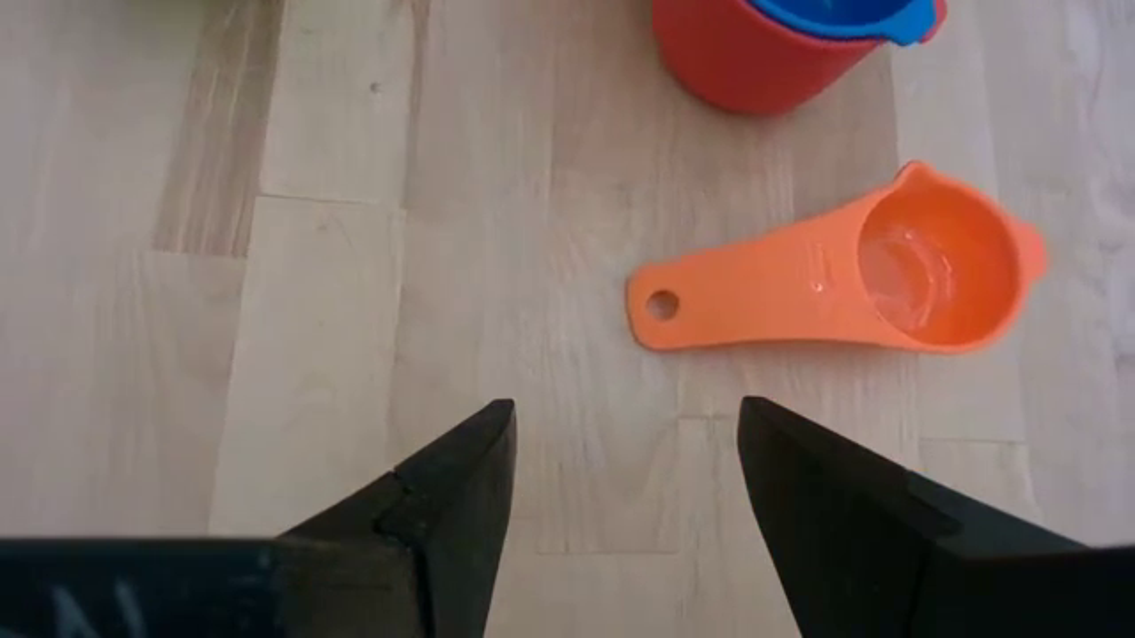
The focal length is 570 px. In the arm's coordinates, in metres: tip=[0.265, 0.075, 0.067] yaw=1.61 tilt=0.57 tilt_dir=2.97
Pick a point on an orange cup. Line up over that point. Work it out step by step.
Orange cup: at (852, 266)
Where the gripper would land: (572, 425)
Error right in the image: about 0.087 m
Error up in the image: about 0.051 m
Image right, in the arm's axes = (cos(yaw), sin(yaw)) = (cos(1.61), sin(1.61)) = (-0.039, 0.999)
Image up, in the arm's axes = (-sin(yaw), cos(yaw)) = (-0.999, -0.039)
Move = error right * image right + error up * image up = 0.087 * (-0.039, 0.999) + 0.051 * (-0.999, -0.039) = (-0.054, 0.085) m
Target = tip + move = (0.265, 0.075) + (-0.054, 0.085) = (0.211, 0.160) m
Length of the move = sqrt((-0.054)^2 + 0.085^2) = 0.101 m
Lined up before moving (within 0.02 m)? 0.101 >= 0.02, so no
